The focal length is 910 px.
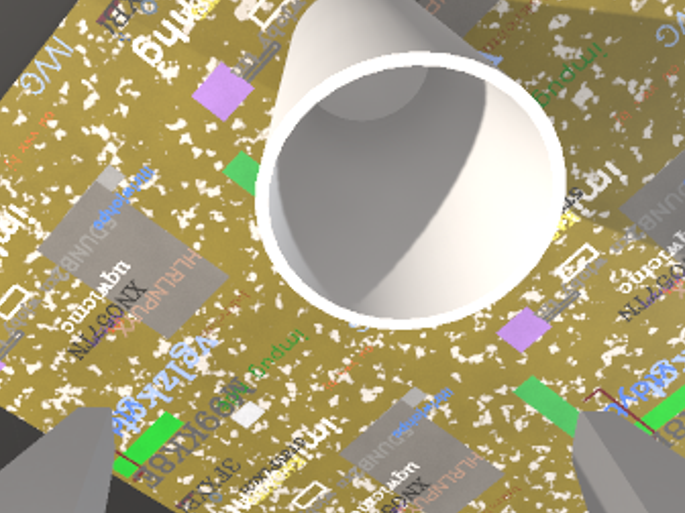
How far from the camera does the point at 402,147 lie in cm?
28.8

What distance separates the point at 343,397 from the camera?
0.372 m

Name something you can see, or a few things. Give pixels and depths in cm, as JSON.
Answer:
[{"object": "cup", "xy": [402, 167], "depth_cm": 28.0}]

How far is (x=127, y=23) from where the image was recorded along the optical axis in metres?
0.288

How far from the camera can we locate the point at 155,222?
32.6cm

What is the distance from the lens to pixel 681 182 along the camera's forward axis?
33.4 cm

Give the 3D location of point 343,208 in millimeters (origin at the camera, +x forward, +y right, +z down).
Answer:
(259, 0, -14)

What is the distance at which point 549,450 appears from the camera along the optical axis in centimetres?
39.4

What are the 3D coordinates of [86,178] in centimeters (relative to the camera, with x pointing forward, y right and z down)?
(31.4, -9.0, -2.8)

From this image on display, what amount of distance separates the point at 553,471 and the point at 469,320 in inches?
3.43

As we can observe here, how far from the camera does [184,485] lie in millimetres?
389

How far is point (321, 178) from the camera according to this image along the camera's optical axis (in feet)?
0.870
